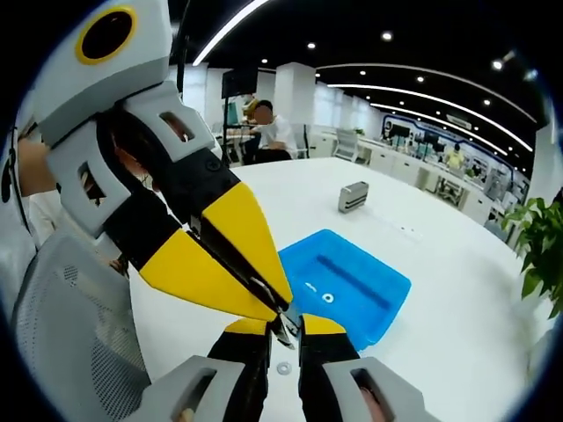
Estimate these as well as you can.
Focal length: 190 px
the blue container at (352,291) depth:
25.8 centimetres.
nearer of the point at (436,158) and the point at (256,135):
The point at (256,135).
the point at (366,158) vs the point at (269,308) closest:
The point at (269,308).
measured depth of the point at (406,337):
18.2 centimetres.
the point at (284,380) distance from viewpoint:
14.7 centimetres.
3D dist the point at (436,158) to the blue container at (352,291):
512.8 centimetres.
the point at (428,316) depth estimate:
20.4 centimetres.
